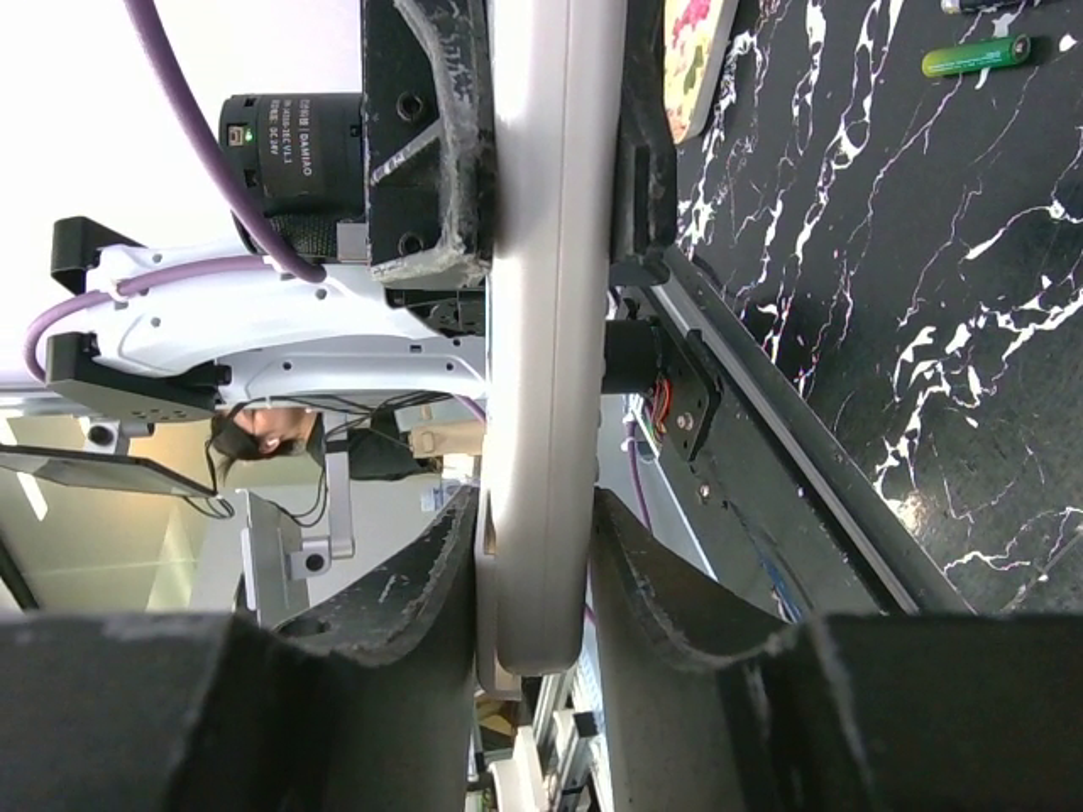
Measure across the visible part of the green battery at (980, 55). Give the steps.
True size: about 4.1 cm
Edges: (923, 64), (1029, 49)
Apparent size = sqrt((1029 - 923)^2 + (64 - 49)^2) = 107 px
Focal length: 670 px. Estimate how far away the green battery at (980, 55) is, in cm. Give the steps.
Distance from the camera = focal length * true size / apparent size = 670 * 4.1 / 107 = 25.7 cm
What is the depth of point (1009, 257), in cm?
25.7
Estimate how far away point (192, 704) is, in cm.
3.2
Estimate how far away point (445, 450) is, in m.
1.118
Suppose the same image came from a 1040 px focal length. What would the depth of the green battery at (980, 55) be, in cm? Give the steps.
Distance from the camera = focal length * true size / apparent size = 1040 * 4.1 / 107 = 39.9 cm
